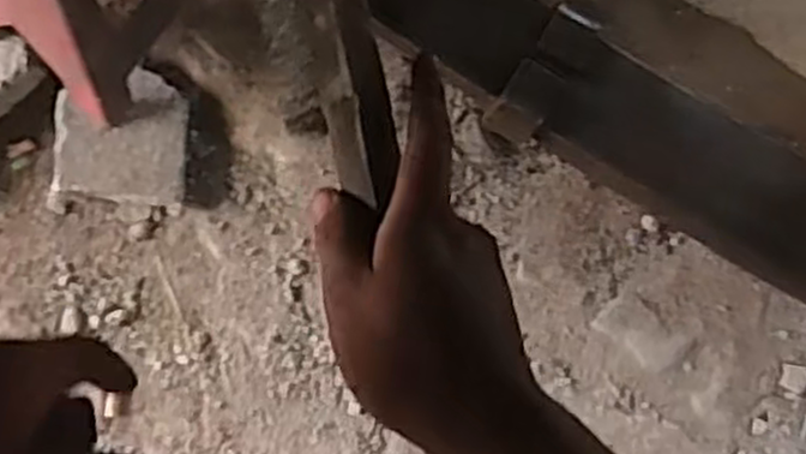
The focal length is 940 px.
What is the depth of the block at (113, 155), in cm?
76.8
